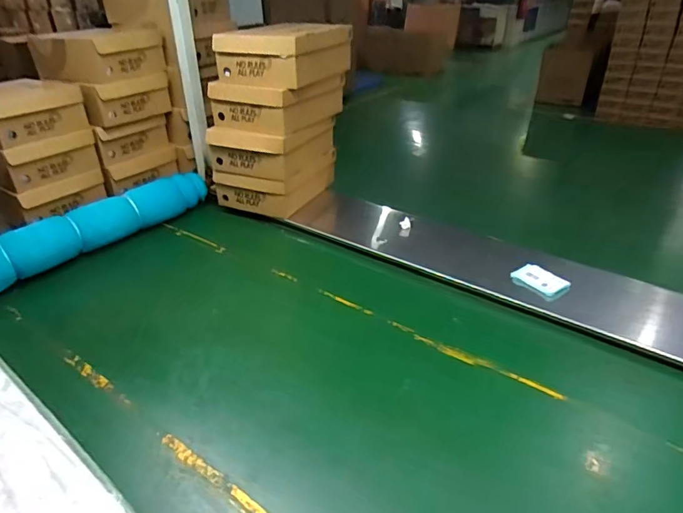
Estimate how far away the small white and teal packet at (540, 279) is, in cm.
107.2
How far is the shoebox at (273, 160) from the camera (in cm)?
139.9
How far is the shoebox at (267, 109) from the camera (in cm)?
136.3
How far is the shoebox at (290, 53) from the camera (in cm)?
130.3
